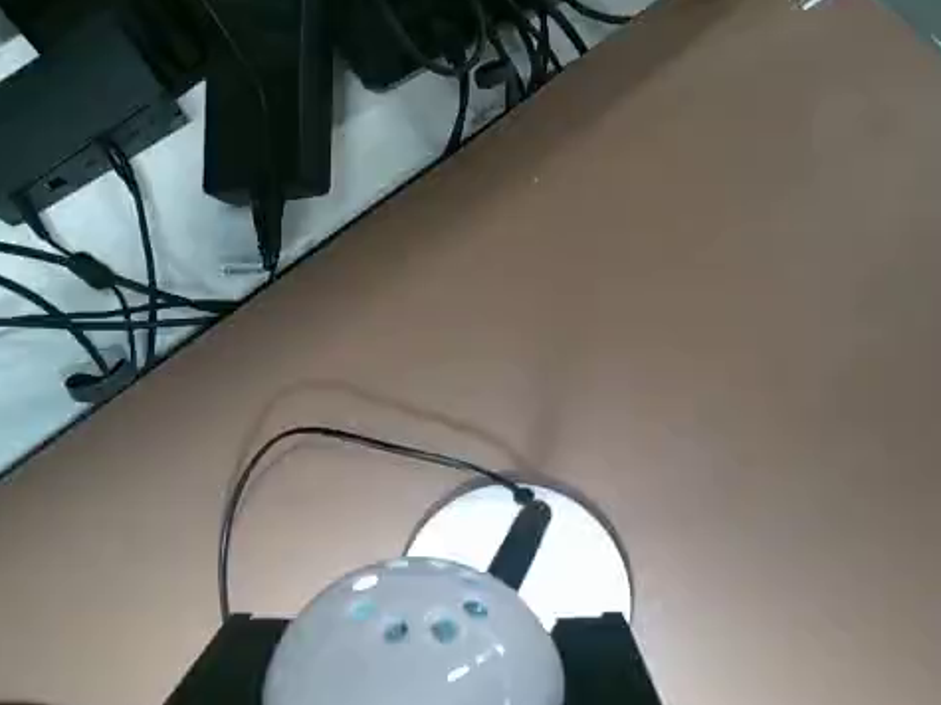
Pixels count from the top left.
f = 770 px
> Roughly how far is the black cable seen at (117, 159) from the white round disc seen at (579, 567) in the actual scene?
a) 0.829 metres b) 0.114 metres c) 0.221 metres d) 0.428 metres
d) 0.428 metres
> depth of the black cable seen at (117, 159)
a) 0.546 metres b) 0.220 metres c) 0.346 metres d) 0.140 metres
a) 0.546 metres
